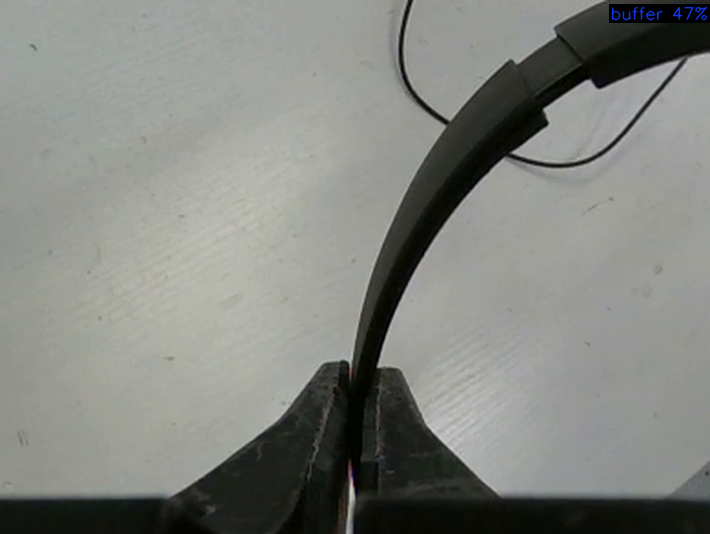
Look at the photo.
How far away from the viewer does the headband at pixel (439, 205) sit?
Somewhere near 4.3in.
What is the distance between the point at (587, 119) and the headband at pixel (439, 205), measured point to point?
approx 12.6in
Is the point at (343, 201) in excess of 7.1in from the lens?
Yes
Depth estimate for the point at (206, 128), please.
13.4in from the camera.
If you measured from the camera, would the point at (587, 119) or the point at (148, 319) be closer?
Closer: the point at (148, 319)
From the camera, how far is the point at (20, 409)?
Maybe 11.8in.
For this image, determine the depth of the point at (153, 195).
It's about 12.9in away.
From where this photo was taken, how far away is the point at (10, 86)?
12.6in or so.
